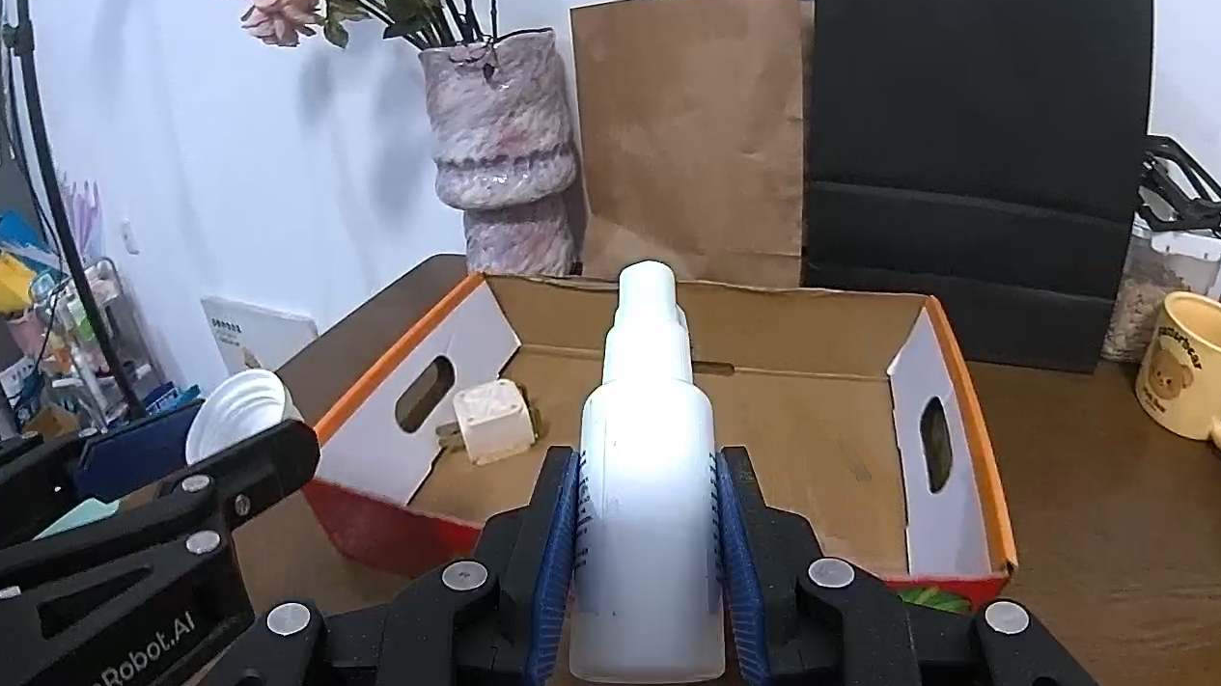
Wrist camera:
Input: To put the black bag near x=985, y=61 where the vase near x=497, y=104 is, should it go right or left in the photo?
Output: Left
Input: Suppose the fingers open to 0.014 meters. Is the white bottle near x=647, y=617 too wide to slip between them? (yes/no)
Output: Yes
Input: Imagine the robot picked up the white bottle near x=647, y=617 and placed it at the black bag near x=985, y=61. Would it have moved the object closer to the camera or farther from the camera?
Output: Farther
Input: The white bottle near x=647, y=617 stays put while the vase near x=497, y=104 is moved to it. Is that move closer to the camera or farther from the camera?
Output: Closer
